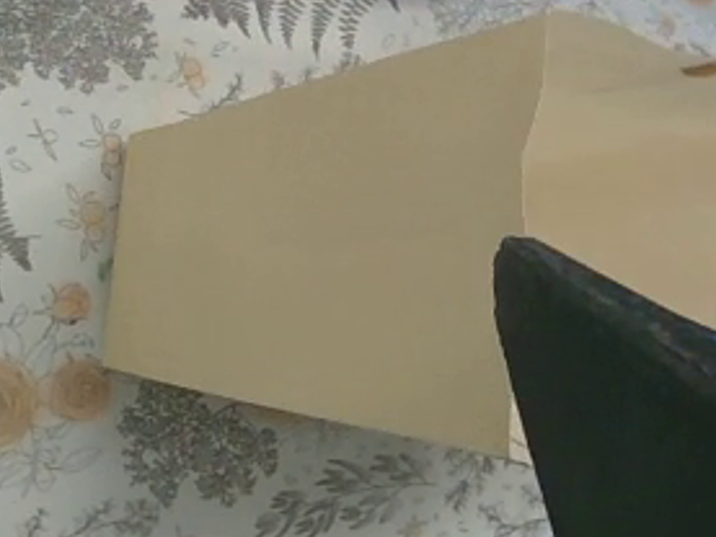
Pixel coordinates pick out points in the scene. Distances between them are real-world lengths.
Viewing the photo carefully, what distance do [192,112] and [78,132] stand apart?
63 millimetres

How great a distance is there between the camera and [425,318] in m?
0.29

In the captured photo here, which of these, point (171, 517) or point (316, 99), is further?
point (171, 517)

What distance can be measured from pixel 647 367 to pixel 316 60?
46.9 cm

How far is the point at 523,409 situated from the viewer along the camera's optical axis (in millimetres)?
145

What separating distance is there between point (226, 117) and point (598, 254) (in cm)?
17.3

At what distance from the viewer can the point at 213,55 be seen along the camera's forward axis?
51.8 cm

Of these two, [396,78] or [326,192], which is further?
[326,192]

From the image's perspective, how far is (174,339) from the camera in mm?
414

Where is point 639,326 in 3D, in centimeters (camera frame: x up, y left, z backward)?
(-0.6, -2.9, -11.2)

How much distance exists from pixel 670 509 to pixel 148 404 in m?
0.40

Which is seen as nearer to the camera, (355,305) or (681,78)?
(681,78)

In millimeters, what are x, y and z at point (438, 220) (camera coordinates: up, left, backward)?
(14, -22, -289)

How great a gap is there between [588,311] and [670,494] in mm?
25

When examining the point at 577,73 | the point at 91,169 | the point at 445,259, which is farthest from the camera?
the point at 91,169

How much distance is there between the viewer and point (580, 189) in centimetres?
27.0

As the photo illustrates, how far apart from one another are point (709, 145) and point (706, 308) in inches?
1.74

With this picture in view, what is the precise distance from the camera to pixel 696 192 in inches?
11.43

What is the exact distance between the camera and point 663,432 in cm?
10.4

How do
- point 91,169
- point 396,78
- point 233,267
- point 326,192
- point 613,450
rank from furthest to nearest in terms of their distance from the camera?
point 91,169 → point 233,267 → point 326,192 → point 396,78 → point 613,450

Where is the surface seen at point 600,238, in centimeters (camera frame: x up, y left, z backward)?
(0.8, -6.2, -27.4)

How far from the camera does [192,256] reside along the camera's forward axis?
40.5cm

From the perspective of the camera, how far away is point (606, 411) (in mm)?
117
